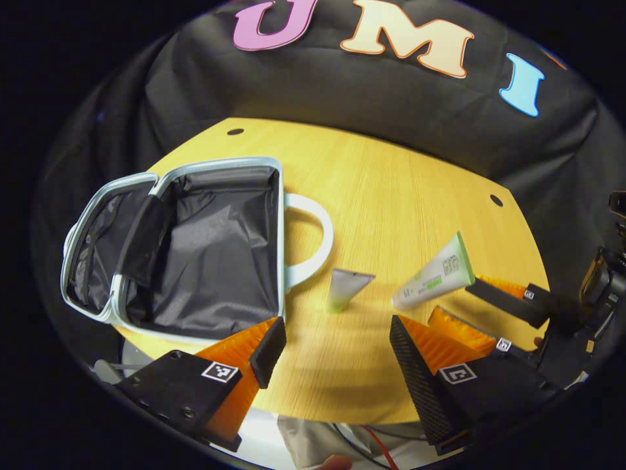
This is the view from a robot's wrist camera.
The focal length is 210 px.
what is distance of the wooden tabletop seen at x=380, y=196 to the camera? 409 millimeters
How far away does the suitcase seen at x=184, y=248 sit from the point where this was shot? 286 millimeters
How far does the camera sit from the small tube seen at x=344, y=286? 186 millimeters
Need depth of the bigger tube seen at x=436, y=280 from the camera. 182 millimeters
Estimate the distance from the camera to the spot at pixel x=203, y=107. 602 millimeters
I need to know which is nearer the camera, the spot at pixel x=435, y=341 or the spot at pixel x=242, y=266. the spot at pixel x=435, y=341
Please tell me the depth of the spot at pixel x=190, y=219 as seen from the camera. 317 millimeters
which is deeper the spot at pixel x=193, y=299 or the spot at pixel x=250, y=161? the spot at pixel x=250, y=161
